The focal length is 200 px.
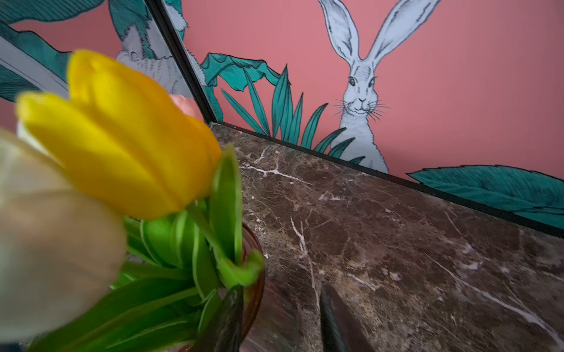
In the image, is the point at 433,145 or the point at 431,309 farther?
the point at 433,145

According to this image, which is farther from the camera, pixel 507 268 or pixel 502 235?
pixel 502 235

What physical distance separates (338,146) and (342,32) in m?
0.225

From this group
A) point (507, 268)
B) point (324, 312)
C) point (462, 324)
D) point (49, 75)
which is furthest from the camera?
point (49, 75)

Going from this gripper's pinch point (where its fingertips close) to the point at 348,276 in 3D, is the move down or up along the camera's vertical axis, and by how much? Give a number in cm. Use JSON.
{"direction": "down", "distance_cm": 9.2}

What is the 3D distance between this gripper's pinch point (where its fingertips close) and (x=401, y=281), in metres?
0.286

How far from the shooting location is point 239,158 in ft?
1.794

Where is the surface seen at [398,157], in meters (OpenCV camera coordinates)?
(0.247, -0.045, 0.409)

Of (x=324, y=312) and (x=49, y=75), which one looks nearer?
(x=324, y=312)

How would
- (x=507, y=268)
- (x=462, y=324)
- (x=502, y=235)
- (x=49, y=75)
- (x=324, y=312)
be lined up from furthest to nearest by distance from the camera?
1. (x=49, y=75)
2. (x=502, y=235)
3. (x=507, y=268)
4. (x=462, y=324)
5. (x=324, y=312)

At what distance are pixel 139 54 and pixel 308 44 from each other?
18.25 inches

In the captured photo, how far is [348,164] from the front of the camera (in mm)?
466

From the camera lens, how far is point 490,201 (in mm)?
355

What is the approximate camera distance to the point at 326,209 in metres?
0.398

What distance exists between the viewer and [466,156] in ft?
1.097

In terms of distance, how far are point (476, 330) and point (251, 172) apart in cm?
45.7

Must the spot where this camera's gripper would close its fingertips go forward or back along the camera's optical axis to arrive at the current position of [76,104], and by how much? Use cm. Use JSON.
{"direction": "back", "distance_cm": 3.3}

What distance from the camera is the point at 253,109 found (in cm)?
58.0

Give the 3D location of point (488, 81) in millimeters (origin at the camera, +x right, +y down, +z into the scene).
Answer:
(280, -123, 263)

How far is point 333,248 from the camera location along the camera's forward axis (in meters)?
0.346

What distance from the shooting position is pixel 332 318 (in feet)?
0.232

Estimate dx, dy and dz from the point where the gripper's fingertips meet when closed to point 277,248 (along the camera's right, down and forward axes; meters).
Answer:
(-0.005, 0.066, 0.272)

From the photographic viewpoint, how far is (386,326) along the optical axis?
0.876ft

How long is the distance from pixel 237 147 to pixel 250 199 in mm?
196

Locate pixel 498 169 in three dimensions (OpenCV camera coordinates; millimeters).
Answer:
(355, -18, 319)

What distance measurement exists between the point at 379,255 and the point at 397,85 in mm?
266

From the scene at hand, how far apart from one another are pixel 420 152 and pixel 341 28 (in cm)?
25.5
